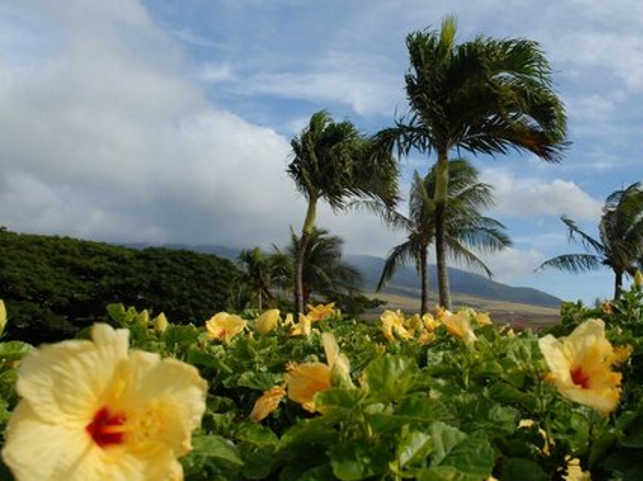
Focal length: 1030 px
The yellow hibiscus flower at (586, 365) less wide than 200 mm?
Yes
